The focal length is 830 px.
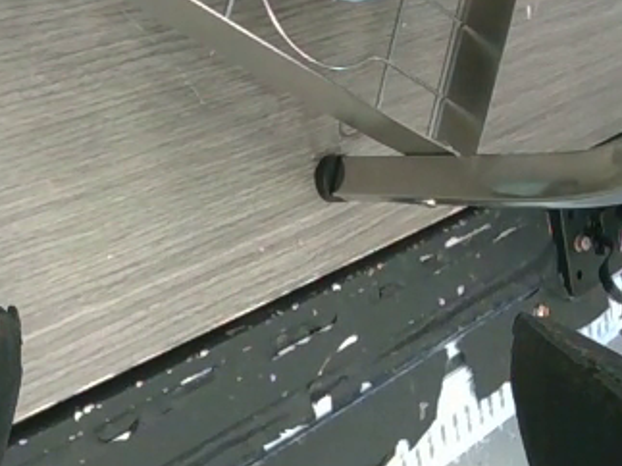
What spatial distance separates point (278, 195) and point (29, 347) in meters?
0.133

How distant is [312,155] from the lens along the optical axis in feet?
1.313

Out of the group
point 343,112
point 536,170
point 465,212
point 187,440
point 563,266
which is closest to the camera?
point 536,170

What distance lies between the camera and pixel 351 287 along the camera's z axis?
0.421 meters

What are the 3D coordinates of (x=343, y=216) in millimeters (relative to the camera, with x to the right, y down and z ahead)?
(16, -8, 415)

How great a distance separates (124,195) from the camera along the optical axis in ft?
1.100

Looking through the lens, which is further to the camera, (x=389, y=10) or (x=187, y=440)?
(x=389, y=10)

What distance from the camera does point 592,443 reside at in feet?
0.372

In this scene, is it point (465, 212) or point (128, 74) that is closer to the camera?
point (128, 74)

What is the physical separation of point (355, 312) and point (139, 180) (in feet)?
0.458

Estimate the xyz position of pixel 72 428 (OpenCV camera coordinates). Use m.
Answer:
(-0.094, 0.077, 0.325)

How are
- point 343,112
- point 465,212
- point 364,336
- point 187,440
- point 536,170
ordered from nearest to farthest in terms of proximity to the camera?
point 536,170 < point 343,112 < point 187,440 < point 364,336 < point 465,212

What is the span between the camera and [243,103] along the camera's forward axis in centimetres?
37.1

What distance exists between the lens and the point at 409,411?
0.449 metres

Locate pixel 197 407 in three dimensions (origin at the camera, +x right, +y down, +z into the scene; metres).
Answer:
(-0.050, 0.076, 0.363)

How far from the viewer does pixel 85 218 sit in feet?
1.066

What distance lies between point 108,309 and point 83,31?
0.361 ft

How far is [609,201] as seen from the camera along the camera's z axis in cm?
28.3

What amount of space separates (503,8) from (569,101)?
0.187 m

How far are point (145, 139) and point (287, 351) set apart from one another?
0.123 metres

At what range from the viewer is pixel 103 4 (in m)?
0.324

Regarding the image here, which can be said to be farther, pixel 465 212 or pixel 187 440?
pixel 465 212

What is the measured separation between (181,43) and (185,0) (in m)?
0.089
